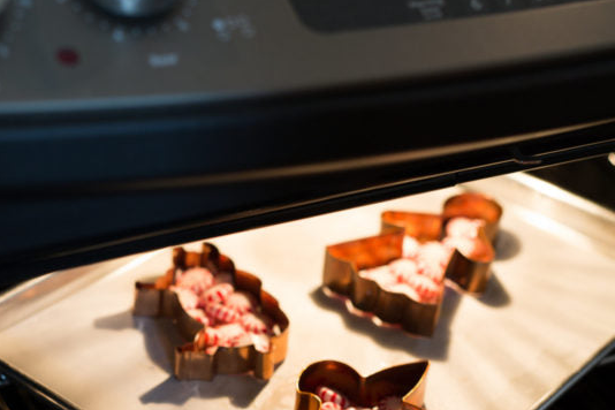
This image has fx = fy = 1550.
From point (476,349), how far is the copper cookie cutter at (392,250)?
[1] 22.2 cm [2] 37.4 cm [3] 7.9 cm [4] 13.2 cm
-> [3]
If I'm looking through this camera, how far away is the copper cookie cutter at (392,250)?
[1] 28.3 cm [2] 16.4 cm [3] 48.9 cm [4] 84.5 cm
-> [4]
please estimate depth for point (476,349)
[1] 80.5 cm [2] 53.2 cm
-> [1]
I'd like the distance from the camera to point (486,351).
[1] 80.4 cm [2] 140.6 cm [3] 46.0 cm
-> [1]
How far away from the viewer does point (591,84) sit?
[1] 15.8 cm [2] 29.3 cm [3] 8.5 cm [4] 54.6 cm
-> [4]
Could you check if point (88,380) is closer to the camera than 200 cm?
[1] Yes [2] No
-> [1]
